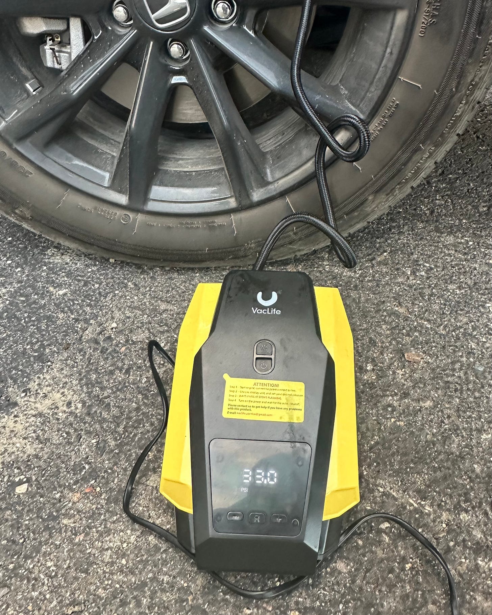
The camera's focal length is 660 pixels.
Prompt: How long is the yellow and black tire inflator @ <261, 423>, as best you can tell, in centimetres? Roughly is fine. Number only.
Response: 22

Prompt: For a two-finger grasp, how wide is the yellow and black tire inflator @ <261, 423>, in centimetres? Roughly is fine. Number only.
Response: 14

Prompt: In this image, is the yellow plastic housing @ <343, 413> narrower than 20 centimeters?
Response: yes

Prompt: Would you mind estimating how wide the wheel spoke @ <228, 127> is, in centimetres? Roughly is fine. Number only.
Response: 3

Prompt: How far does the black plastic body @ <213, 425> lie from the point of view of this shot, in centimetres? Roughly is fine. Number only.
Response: 49

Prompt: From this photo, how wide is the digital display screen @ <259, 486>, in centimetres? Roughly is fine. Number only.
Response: 7

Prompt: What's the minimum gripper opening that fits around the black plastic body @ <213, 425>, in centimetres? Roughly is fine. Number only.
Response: 11

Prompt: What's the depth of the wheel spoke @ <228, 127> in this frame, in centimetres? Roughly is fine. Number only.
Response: 60

